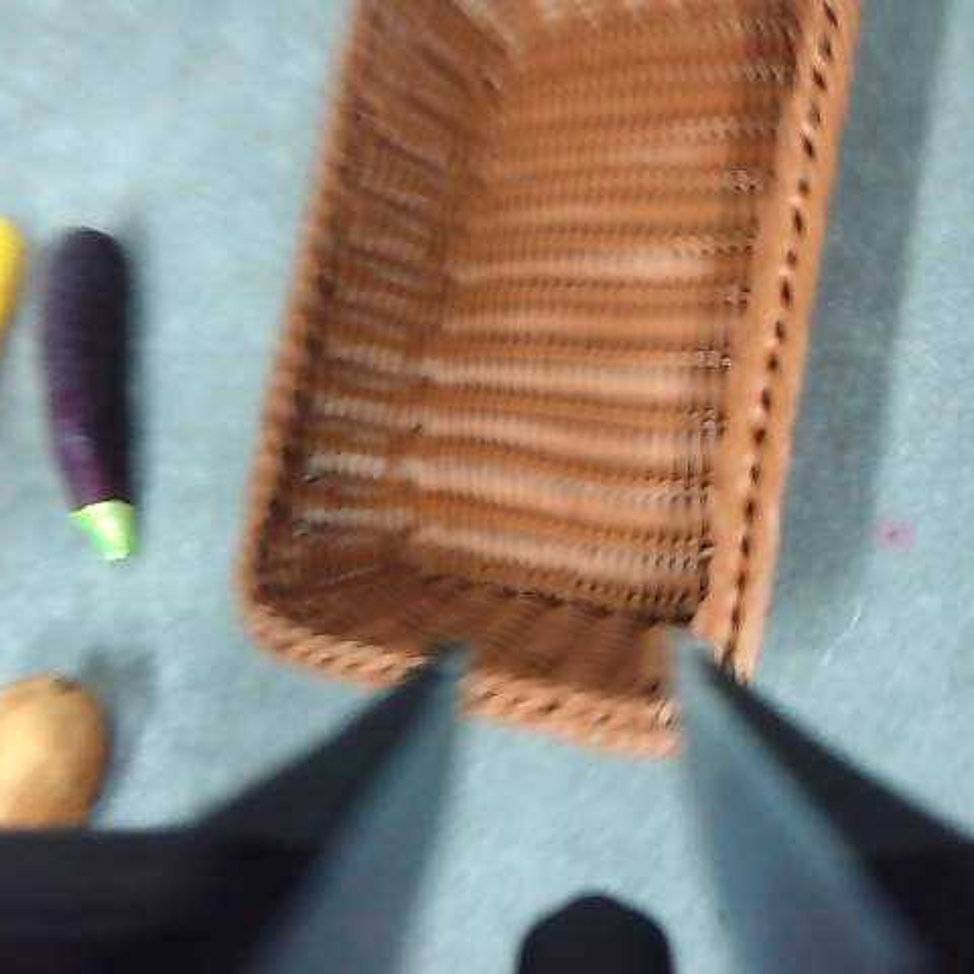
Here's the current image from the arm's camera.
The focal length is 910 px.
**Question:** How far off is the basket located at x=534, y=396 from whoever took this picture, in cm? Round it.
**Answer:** It's about 34 centimetres away.

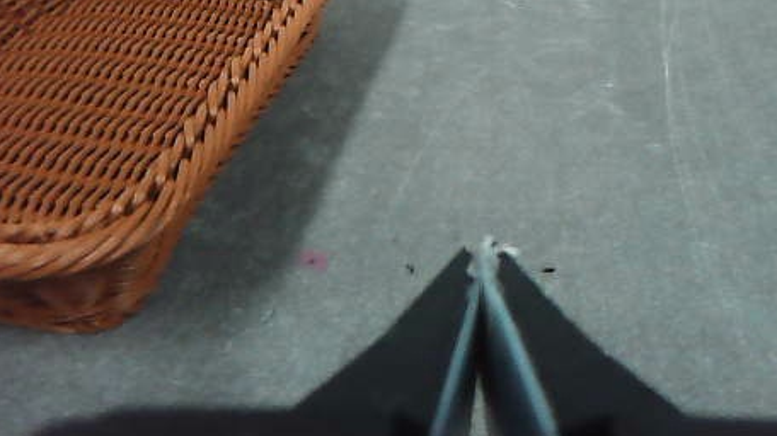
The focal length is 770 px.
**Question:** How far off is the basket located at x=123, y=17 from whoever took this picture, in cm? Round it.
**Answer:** It's about 40 centimetres away.

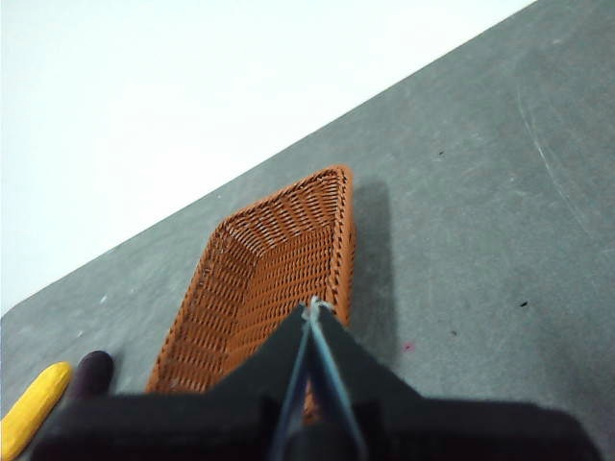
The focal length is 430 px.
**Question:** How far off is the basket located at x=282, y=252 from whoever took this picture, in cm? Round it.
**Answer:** It's about 49 centimetres away.

